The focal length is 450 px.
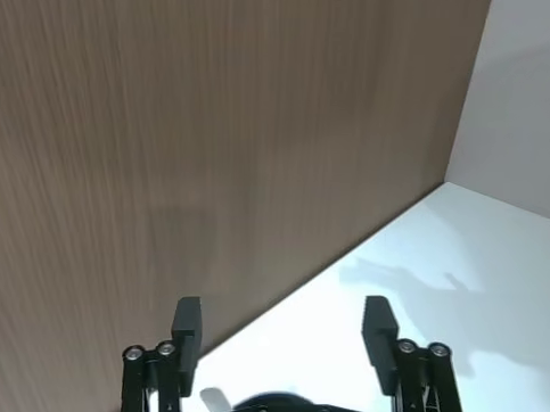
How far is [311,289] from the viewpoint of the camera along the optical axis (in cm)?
52.5

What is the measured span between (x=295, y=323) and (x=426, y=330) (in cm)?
14.0

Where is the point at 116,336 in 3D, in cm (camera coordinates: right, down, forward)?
(-11.9, 9.8, 33.1)

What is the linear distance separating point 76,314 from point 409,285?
383 mm

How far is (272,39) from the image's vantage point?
34.2 centimetres

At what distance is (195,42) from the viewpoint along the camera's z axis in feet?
0.952

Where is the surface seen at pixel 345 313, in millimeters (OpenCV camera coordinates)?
(78, 119, 492)

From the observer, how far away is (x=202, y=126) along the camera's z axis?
32.0 cm

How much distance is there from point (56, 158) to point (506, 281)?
520mm

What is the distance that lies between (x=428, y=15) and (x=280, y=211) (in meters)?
0.287

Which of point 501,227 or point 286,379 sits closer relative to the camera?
point 286,379

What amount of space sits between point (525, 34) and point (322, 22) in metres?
0.396

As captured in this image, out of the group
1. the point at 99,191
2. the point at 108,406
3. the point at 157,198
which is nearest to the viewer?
the point at 99,191

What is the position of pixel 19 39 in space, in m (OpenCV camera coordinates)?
(-0.121, -0.079, 0.213)

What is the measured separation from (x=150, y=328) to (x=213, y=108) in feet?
0.591

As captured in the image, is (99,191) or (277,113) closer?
(99,191)

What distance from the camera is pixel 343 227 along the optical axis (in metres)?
0.553

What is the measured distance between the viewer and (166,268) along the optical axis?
0.344 m

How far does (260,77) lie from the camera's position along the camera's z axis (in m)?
0.346

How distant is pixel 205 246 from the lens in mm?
370

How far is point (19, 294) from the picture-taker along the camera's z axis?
0.258 meters

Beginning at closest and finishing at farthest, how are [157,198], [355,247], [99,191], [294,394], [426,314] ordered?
[99,191] < [157,198] < [294,394] < [426,314] < [355,247]

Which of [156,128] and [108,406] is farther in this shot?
[108,406]
